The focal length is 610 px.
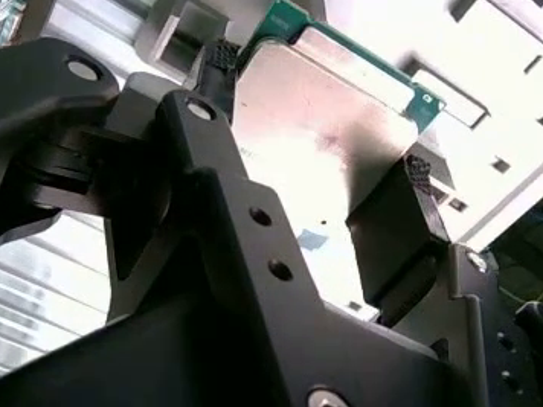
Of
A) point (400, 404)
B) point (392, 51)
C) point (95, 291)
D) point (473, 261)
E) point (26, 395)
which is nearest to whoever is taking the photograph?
point (26, 395)

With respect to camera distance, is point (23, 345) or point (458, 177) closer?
point (458, 177)

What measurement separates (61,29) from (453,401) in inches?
13.10

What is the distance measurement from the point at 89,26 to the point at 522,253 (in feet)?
4.529

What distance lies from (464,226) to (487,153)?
6.1 centimetres

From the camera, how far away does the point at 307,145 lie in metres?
0.152

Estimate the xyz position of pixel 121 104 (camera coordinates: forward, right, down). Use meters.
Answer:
(0.117, -0.029, -0.019)

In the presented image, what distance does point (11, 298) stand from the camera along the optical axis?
489 mm

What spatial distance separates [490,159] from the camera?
415 mm

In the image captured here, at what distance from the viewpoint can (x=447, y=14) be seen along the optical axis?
351mm

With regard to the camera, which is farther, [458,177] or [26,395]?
[458,177]

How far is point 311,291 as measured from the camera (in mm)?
84

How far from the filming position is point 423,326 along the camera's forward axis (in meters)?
0.117

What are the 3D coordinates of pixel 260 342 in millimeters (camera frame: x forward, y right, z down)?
(72, -1, 17)

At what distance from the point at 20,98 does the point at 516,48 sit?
334mm

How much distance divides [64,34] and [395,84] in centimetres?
26.6

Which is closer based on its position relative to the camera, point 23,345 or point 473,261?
point 473,261

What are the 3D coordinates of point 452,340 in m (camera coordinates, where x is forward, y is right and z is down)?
(0.104, 0.032, 0.024)

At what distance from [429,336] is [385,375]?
0.084ft

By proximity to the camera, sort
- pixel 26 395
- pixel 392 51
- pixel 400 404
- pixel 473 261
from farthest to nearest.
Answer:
pixel 392 51, pixel 473 261, pixel 400 404, pixel 26 395

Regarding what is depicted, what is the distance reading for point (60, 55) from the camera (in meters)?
0.108

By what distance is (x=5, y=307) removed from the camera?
49.5 cm

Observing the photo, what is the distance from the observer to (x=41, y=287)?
481mm
